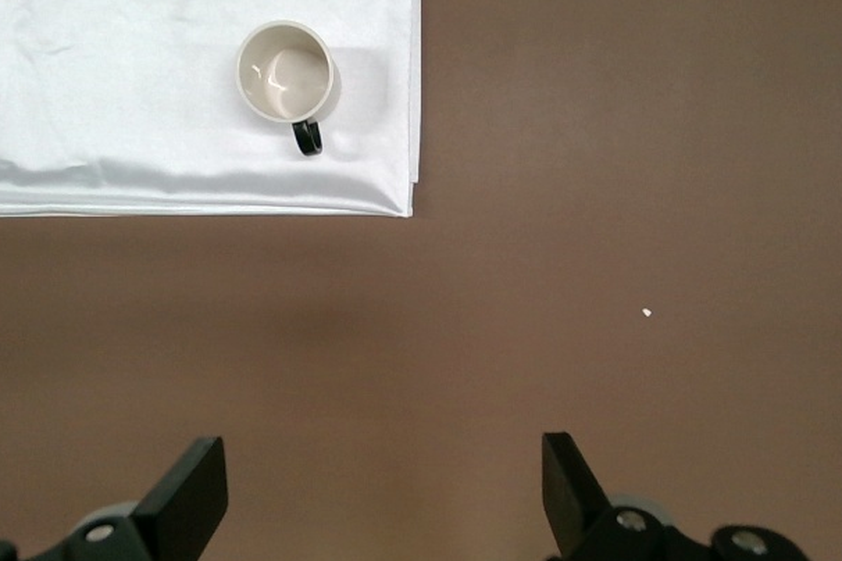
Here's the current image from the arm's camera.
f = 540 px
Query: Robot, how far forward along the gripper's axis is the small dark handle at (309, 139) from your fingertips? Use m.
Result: 0.416 m.
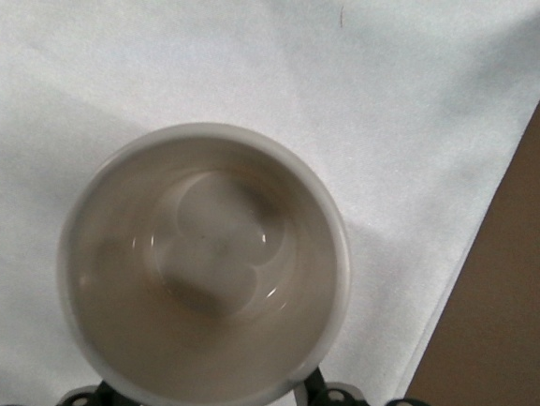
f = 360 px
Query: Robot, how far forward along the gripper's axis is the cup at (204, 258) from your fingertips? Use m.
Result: 0.014 m.
